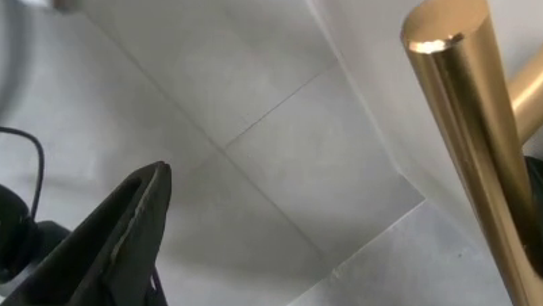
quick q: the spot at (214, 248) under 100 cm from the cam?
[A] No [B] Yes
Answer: [B] Yes
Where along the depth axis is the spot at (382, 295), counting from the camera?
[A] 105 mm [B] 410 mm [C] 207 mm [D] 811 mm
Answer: [D] 811 mm
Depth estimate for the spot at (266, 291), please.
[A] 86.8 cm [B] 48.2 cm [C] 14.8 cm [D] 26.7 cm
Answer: [A] 86.8 cm
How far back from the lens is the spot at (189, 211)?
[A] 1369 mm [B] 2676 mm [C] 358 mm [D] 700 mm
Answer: [D] 700 mm
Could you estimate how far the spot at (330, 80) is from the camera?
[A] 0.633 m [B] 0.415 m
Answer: [A] 0.633 m
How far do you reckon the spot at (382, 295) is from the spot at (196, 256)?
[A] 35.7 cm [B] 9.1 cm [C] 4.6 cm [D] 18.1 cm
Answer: [A] 35.7 cm
